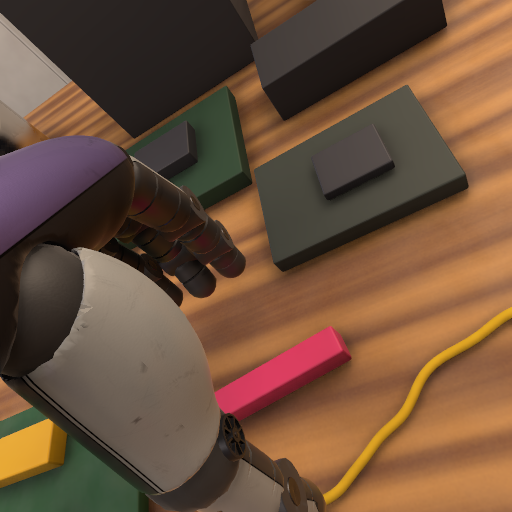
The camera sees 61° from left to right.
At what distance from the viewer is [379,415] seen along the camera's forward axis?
0.281 m

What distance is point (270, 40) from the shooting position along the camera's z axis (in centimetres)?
47.5

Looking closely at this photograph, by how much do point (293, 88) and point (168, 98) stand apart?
219 millimetres

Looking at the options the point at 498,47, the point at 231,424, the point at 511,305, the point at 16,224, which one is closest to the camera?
the point at 16,224

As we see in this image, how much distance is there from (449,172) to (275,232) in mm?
144

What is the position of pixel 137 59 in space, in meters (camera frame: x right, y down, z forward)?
(-0.148, -0.245, 0.544)

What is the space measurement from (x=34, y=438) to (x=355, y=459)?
11.36 inches

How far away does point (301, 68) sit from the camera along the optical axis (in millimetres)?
429

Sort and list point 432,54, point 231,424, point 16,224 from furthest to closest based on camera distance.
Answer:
point 432,54 → point 231,424 → point 16,224

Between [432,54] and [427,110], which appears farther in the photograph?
[432,54]

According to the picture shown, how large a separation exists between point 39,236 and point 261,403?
0.763ft

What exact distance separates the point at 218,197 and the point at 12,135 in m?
0.442

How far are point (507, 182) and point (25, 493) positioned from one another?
18.69 inches

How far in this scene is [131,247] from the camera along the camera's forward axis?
0.503 m

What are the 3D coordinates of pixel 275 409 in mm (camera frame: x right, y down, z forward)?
(14, 113, 319)

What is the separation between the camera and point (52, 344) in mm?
117

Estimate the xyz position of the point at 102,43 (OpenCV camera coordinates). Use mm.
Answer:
(-184, -255, 523)

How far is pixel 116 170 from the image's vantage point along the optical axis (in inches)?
7.12

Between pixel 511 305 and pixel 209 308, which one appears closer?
pixel 511 305

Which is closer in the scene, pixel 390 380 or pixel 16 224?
pixel 16 224

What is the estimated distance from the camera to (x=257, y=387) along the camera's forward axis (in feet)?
1.026

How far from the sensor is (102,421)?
5.00 inches

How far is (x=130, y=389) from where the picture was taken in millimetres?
126
